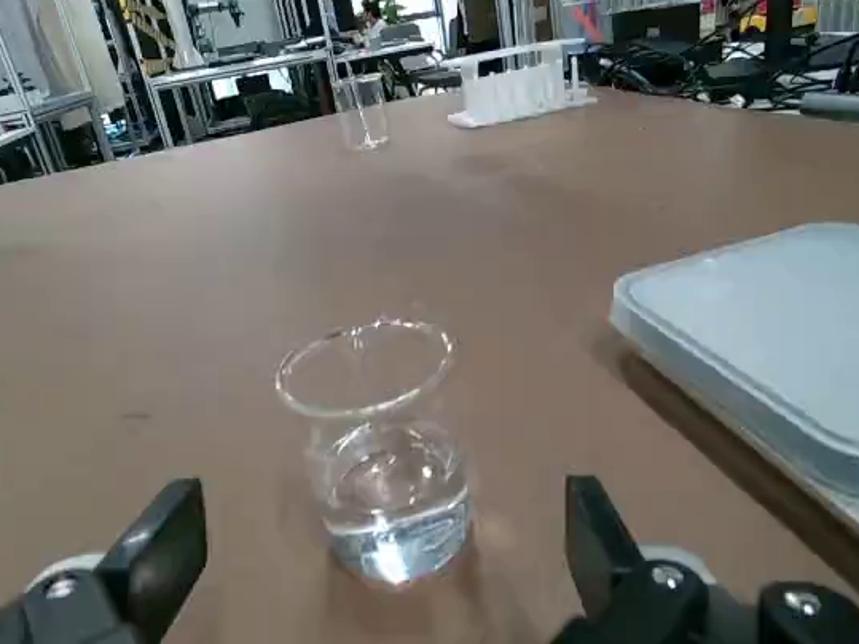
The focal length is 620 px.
The up/down offset of the balance near column 804, row 341 from the tool axis, in the gripper frame, is 17 mm up.
With the gripper as reference, the balance near column 804, row 341 sits to the right.
Projected onto the approach axis, the distance from the fingertips to the balance near column 804, row 341 comes to 77 mm.
